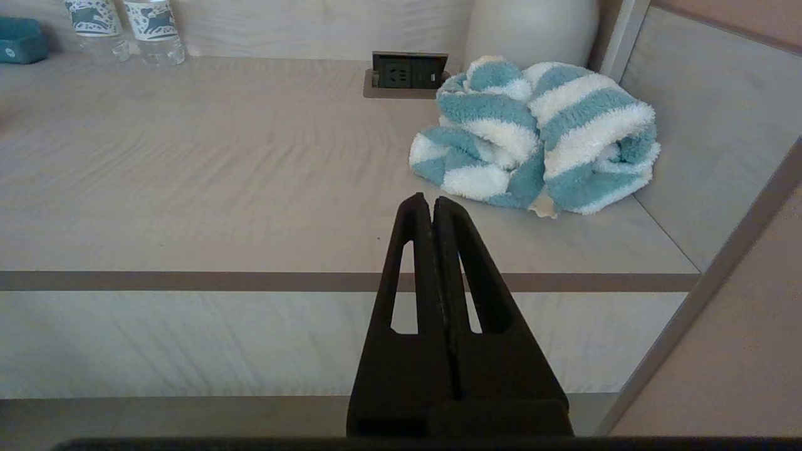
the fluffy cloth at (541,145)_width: 13.7cm.
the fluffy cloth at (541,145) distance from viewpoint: 35.0cm.
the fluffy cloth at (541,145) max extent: 19.6cm.
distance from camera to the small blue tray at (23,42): 63.0cm.
